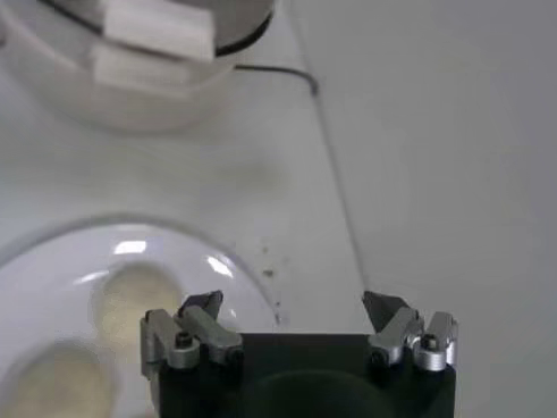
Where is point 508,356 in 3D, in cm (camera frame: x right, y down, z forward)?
(25.0, 15.9, 40.0)

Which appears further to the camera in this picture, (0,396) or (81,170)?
(81,170)

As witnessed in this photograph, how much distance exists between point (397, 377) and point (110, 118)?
0.371 m

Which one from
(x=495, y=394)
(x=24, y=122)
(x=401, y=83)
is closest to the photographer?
(x=24, y=122)

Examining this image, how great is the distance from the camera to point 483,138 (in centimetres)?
43.4

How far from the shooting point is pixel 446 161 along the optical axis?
1.585 feet

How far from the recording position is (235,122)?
0.450 metres

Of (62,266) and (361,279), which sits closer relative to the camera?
(62,266)

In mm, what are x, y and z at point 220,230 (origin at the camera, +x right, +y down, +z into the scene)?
(-64, 23, 409)

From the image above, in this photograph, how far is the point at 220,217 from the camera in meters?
0.412

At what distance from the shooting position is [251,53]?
1.579ft

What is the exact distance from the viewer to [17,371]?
312 mm

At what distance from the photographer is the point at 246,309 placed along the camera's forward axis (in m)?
0.400

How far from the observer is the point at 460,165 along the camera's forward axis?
1.529 ft

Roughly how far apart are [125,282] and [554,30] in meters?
0.488

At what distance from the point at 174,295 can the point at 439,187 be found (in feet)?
1.178

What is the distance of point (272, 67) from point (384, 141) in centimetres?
18.7

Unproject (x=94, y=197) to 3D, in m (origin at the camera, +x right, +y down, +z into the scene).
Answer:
(-0.183, -0.012, 0.367)

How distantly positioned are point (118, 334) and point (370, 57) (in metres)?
0.487

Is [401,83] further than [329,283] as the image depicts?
Yes

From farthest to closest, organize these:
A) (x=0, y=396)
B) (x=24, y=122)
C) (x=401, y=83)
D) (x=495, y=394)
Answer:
(x=401, y=83), (x=495, y=394), (x=24, y=122), (x=0, y=396)

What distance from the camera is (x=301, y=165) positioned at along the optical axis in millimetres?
472

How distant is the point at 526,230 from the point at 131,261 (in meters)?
0.407
